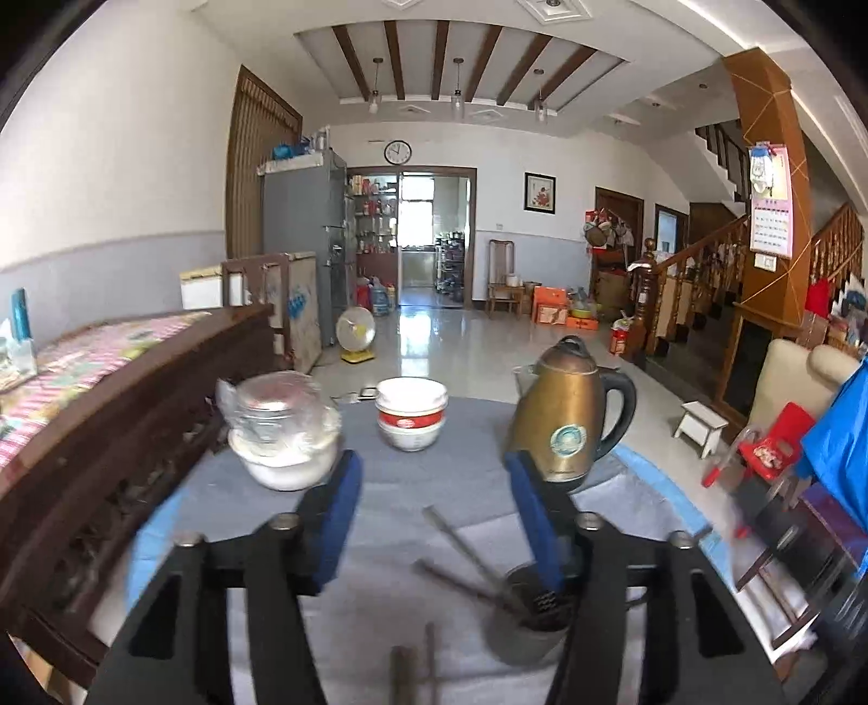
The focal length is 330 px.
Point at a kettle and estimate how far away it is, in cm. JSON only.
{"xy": [559, 417], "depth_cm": 45.0}
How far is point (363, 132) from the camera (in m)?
3.622
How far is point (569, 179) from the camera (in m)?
3.991
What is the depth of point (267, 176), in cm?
230.6
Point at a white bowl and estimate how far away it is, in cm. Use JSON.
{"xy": [405, 439], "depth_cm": 54.6}
